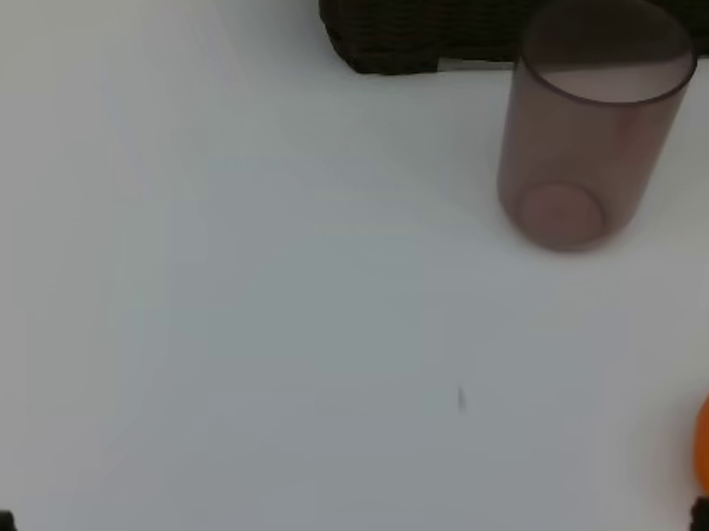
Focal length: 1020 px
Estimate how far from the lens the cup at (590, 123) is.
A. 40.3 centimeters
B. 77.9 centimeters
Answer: A. 40.3 centimeters
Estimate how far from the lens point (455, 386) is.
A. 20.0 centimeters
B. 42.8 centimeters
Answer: B. 42.8 centimeters
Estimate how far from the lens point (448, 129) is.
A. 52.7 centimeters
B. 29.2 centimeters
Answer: A. 52.7 centimeters
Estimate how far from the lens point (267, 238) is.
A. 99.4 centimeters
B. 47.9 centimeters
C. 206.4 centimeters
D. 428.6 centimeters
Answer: B. 47.9 centimeters
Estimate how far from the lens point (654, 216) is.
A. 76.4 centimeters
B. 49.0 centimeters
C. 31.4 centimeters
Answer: B. 49.0 centimeters
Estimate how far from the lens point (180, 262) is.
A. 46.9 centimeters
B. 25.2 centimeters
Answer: A. 46.9 centimeters
